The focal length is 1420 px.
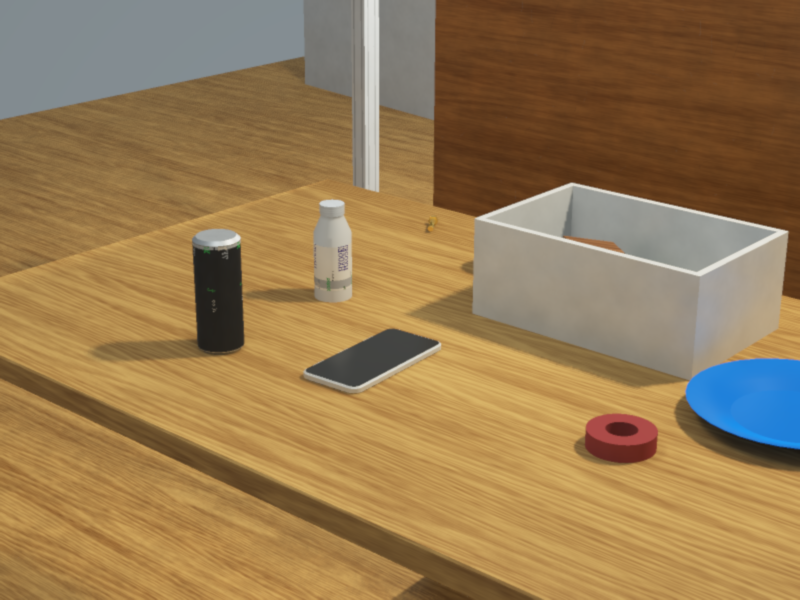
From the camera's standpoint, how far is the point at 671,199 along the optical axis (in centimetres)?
216.8

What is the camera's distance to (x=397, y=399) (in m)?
1.48

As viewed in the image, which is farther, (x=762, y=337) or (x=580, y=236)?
(x=580, y=236)

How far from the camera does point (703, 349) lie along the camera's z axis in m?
1.53

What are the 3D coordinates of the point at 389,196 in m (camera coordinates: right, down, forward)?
(-0.016, -0.158, 2.166)

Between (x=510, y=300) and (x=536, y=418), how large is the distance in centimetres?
25.6

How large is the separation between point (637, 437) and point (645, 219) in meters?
0.45

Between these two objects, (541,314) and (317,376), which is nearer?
(317,376)

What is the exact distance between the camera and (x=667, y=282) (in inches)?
59.61

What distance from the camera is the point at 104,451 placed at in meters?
3.25

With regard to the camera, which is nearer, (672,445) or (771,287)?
(672,445)

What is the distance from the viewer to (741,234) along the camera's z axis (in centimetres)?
165.8

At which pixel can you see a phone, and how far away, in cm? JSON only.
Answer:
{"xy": [372, 361], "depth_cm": 155.4}

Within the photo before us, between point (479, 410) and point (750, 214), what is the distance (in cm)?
79.9

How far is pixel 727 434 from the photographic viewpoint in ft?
4.62

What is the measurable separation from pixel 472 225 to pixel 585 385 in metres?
0.56

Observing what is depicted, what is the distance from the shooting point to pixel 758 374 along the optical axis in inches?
59.57

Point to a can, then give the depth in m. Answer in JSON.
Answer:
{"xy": [218, 291], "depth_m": 1.559}

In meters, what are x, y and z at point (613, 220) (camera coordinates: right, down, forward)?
(0.267, -0.099, 1.772)
